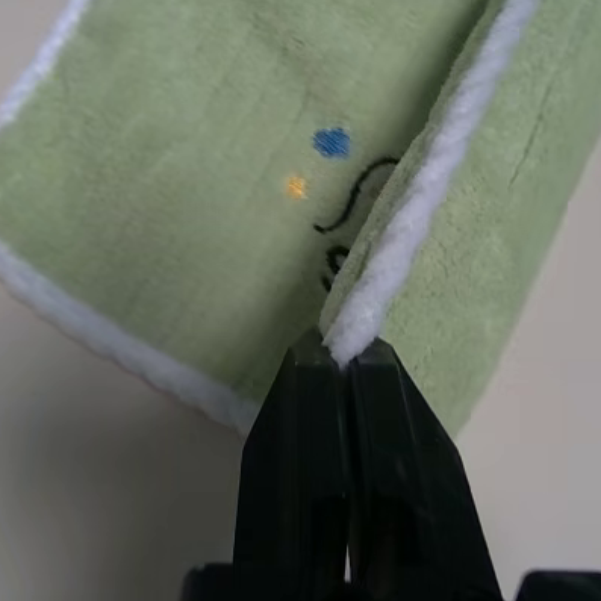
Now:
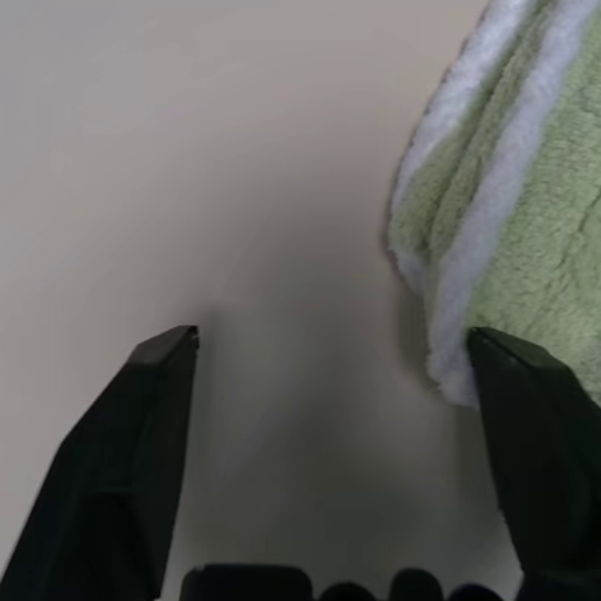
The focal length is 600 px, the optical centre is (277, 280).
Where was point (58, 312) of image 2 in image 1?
out of view
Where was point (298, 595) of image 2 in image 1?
on the gripper
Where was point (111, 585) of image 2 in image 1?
on the gripper
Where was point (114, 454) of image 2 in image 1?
on the gripper
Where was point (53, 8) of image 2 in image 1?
out of view
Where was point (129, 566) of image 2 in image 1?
on the gripper
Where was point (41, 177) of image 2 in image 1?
out of view
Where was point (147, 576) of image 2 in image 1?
on the gripper
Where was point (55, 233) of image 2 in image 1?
out of view
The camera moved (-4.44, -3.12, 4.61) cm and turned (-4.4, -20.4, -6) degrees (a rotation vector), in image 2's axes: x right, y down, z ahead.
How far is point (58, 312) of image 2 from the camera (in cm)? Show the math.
In image 1: out of view, so can't triangulate
Depth by eye ≈ 16.2 cm
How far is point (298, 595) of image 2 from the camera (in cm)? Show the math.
In image 1: it moves with the camera, so can't triangulate
Depth by eye ≈ 5.8 cm
